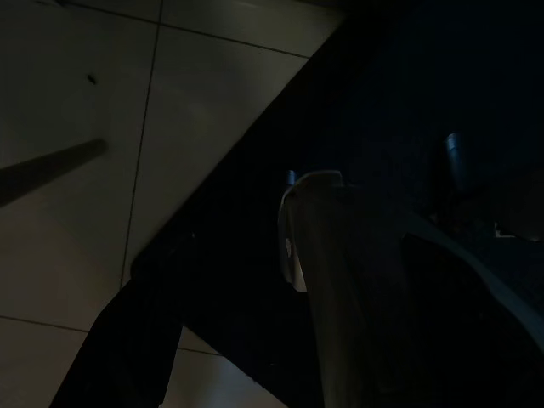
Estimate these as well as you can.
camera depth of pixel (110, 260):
0.621 m
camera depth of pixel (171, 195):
0.610 m
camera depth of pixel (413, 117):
0.621 m
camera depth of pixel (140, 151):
0.609 m
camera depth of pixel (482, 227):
0.604 m
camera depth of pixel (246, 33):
0.590 m
